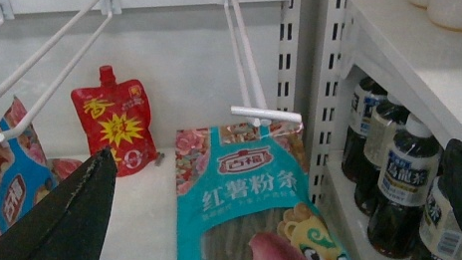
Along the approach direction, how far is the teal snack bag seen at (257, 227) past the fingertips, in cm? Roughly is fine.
~23 centimetres.
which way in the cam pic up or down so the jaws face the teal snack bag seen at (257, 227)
Down.
